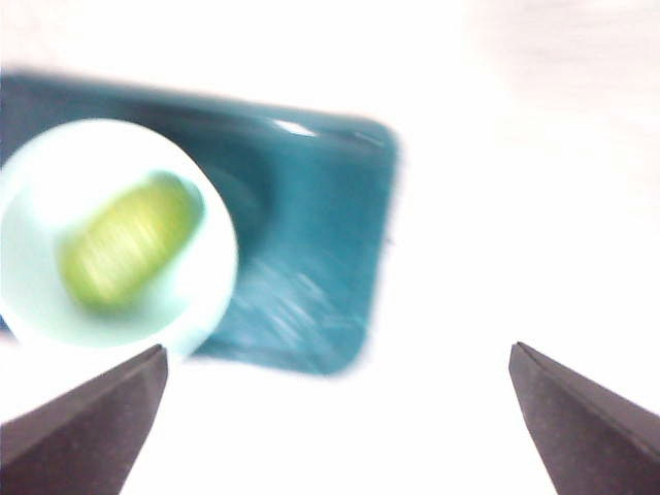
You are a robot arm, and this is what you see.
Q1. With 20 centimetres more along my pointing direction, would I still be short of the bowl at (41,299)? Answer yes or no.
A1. No.

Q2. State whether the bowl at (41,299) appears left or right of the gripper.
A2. Left.

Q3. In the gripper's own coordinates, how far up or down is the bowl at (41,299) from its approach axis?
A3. 4.1 centimetres down.

